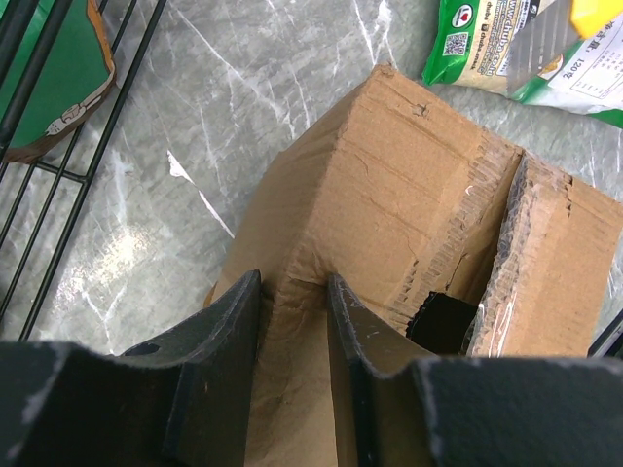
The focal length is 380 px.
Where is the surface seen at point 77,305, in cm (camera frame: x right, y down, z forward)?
(-16.6, 4.9, 26.8)

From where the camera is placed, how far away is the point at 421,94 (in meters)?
0.149

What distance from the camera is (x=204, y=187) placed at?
0.295 m

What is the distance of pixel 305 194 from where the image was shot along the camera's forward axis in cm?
14.7

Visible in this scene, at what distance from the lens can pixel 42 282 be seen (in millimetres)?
255

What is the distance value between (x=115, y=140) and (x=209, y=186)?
74 millimetres

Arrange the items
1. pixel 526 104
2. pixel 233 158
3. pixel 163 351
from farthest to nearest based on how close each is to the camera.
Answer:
1. pixel 526 104
2. pixel 233 158
3. pixel 163 351

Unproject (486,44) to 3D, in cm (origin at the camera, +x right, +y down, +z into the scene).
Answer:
(14.5, -15.8, 31.1)

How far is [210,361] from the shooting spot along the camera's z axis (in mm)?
68

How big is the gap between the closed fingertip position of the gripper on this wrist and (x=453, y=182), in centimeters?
7.6

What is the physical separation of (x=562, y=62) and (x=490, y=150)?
25.7cm

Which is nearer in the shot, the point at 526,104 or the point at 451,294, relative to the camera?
the point at 451,294

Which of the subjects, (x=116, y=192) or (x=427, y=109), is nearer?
(x=427, y=109)

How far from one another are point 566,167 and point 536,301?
0.332m

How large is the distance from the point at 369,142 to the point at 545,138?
1.184 feet

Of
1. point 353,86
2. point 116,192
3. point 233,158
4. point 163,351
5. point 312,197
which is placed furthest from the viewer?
point 353,86

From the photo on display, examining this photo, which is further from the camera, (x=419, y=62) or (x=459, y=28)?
(x=419, y=62)

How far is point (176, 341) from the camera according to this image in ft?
0.264

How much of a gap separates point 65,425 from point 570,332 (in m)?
0.204

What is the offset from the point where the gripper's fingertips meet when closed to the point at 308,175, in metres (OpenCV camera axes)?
(0.005, -0.042, 0.005)

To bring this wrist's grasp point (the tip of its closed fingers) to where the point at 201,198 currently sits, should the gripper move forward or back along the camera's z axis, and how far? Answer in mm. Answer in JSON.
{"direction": "forward", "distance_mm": 146}

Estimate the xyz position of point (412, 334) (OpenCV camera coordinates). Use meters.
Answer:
(0.042, 0.041, 0.157)

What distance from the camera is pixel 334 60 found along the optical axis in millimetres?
328

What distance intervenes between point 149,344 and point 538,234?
0.160m

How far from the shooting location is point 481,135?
0.158 meters

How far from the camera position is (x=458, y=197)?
157 mm

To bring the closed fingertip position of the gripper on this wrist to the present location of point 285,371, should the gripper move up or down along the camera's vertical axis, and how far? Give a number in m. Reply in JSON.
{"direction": "down", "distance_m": 0.031}
